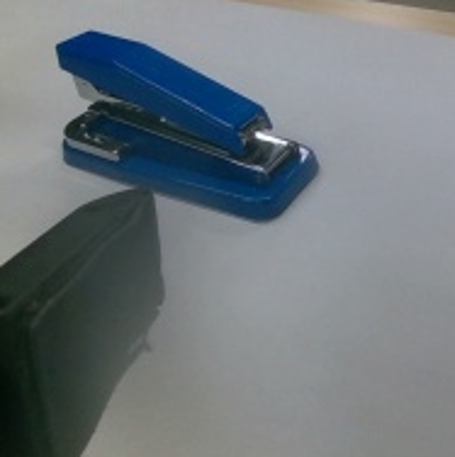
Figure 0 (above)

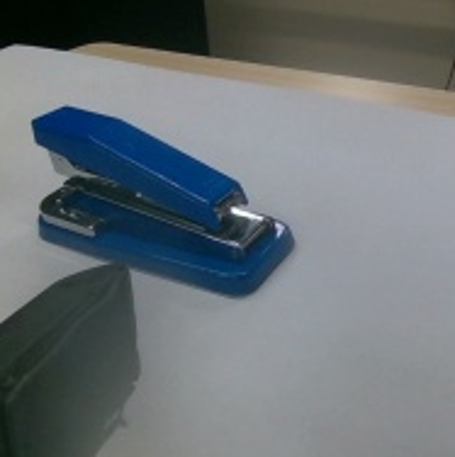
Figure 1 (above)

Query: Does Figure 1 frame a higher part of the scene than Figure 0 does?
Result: yes
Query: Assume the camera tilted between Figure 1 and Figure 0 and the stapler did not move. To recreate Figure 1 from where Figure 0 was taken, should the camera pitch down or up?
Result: up
